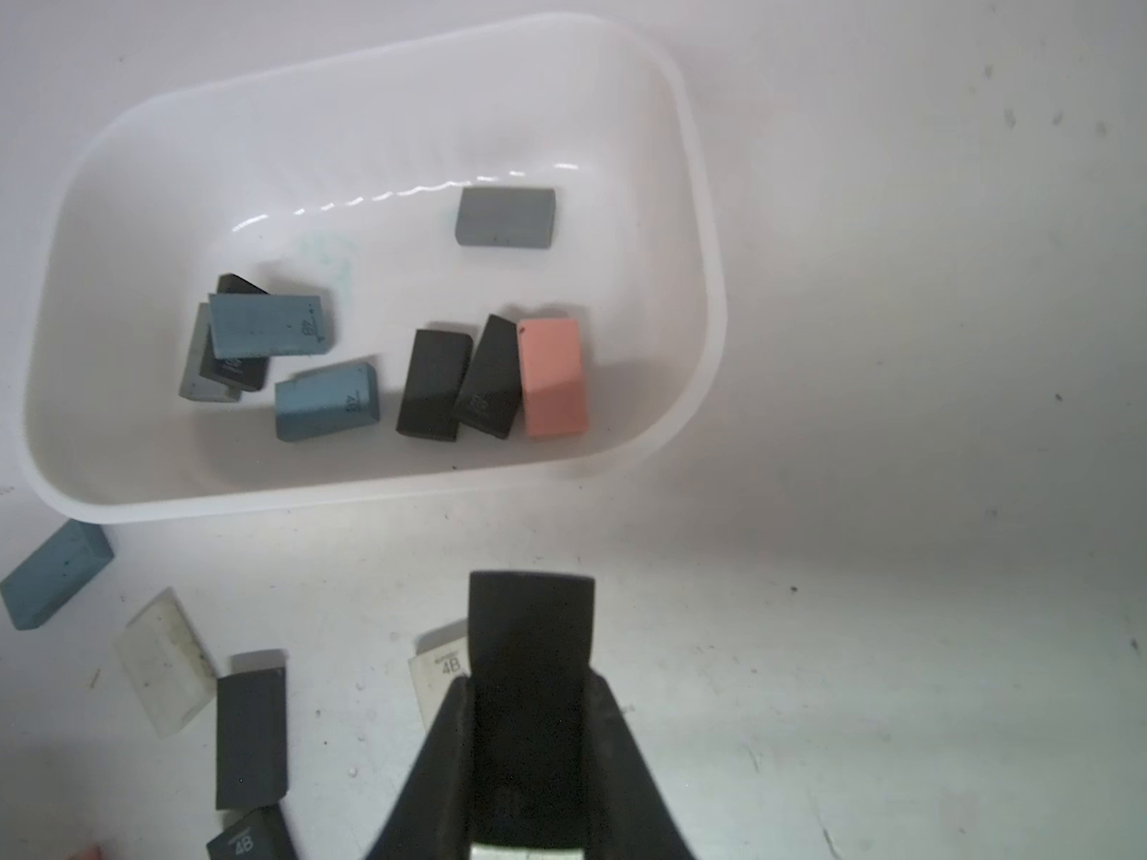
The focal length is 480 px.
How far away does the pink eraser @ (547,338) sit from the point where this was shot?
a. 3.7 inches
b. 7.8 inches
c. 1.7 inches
b
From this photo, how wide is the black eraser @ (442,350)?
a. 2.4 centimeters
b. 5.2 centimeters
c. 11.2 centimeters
a
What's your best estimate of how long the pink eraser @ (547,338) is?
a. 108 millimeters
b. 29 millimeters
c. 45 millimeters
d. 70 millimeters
c
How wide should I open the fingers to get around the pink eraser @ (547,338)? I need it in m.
0.026 meters
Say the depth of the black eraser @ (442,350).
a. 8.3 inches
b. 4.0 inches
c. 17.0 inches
a
